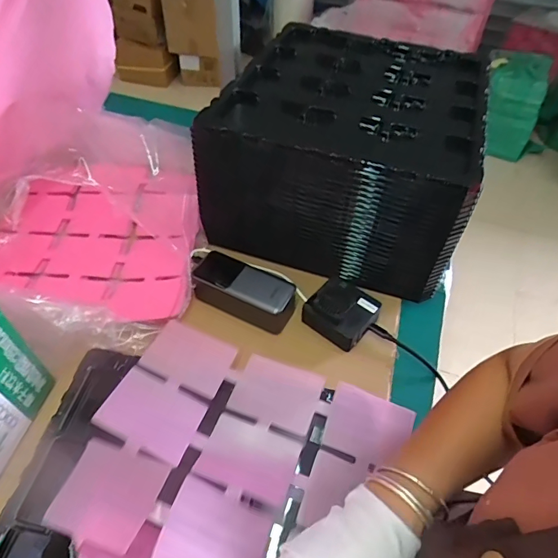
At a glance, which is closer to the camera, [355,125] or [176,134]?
[355,125]

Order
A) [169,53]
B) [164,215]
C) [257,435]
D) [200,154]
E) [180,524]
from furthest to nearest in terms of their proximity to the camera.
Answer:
[169,53] → [164,215] → [200,154] → [257,435] → [180,524]

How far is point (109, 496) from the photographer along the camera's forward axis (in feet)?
1.210

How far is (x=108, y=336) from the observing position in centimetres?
52.5

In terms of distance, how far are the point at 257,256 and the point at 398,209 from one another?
0.208 m

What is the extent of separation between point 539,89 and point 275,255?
2.120 metres

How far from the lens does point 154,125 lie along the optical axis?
26.42 inches

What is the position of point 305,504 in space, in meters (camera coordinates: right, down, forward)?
(0.024, 0.205, 0.400)

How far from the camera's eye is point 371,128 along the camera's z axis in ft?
1.831

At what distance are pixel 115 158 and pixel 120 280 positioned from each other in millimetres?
222

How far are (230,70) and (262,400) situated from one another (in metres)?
0.538

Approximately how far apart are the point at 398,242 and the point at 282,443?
0.349 m

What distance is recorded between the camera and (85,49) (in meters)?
0.730

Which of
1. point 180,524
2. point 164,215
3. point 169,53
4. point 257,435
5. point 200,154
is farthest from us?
point 169,53

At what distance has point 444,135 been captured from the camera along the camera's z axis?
1.785ft

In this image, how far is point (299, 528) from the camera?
1.264 ft

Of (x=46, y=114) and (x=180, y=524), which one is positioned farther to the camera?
(x=46, y=114)

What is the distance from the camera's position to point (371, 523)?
0.323m

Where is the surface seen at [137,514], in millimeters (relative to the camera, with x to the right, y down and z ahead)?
(-114, 190, 354)

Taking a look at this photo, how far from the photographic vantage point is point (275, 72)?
627 millimetres

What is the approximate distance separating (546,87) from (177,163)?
2.116 m

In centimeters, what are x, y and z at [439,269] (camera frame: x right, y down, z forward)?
(20.3, -1.2, 55.5)

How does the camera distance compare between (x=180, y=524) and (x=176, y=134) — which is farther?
(x=176, y=134)
